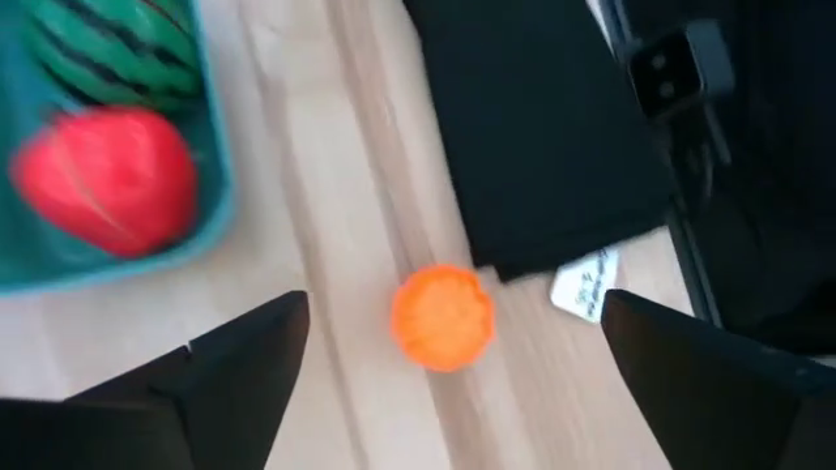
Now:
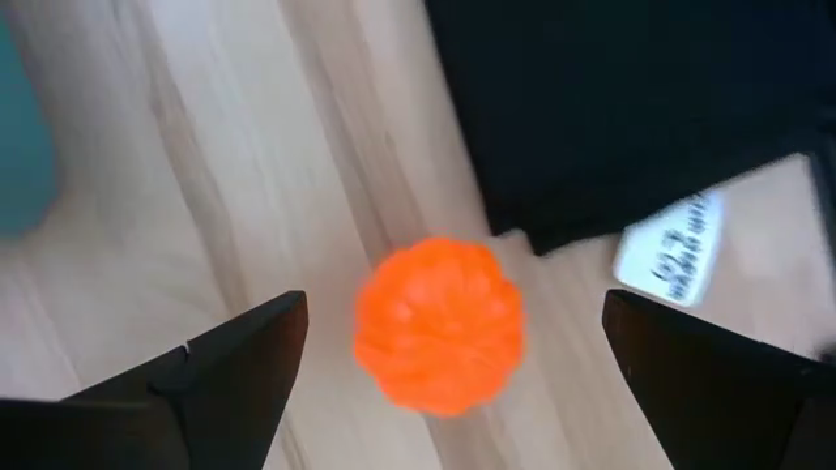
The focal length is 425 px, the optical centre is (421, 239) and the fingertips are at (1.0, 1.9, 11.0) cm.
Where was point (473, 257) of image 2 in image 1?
[464, 276]
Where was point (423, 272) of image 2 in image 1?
[433, 283]
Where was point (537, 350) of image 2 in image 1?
[501, 343]
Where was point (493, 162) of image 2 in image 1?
[477, 224]
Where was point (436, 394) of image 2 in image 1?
[439, 356]
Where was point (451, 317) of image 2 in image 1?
[450, 308]
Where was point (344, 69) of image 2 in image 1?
[393, 171]
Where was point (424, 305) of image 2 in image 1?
[433, 301]
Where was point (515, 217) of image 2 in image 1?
[489, 258]
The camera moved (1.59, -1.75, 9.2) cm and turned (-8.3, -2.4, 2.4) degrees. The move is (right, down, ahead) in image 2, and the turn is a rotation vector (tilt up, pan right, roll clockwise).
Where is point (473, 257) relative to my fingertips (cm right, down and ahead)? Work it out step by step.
Match in image 1: (464, 276)
Lens distortion: small
Corrected for the turn = (464, 276) rotated by (8.3, 2.4, -2.4) degrees = (482, 212)
Shift in y = 212 - 257 = -45 px
Pixels from centre = 212 - 239 = -27 px
Depth = (focal length × move down - pixels from centre × move ahead) / shift = (425 × (-1.75) - (-27) × 9.2) / (-45) = (-743.75 - (-248.4)) / (-45) = -495.35 / (-45) = 11.0 cm
Right of the camera = (x - centre x) × depth / focal length = (473 - 421) × 11.0 / 425 = 1.3 cm
Down from the camera = (y - centre y) × depth / focal length = (257 - 239) × 11.0 / 425 = 0.5 cm
From the fingertips = (right, down, depth) - fingertips = (1.3, 0.5, 11.0) - (1.0, 1.9, 11.0) = (0.3, -1.4, 0.0) cm
Between the fingers? maybe
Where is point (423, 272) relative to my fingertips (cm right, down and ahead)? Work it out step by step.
Match in image 1: (433, 283)
Lens distortion: small
Corrected for the turn = (433, 283) rotated by (8.3, 2.4, -2.4) degrees = (451, 220)
Shift in y = 220 - 272 = -52 px
Pixels from centre = 220 - 239 = -19 px
Depth = (focal length × move down - pixels from centre × move ahead) / shift = (425 × (-1.75) - (-19) × 9.2) / (-52) = (-743.75 - (-174.8)) / (-52) = -568.95 / (-52) = 10.9 cm
Right of the camera = (x - centre x) × depth / focal length = (423 - 421) × 10.9 / 425 = 0.1 cm
Down from the camera = (y - centre y) × depth / focal length = (272 - 239) × 10.9 / 425 = 0.8 cm
From the fingertips = (right, down, depth) - fingertips = (0.1, 0.8, 10.9) - (1.0, 1.9, 11.0) = (-0.9, -1.1, -0.1) cm
Between the fingers? maybe
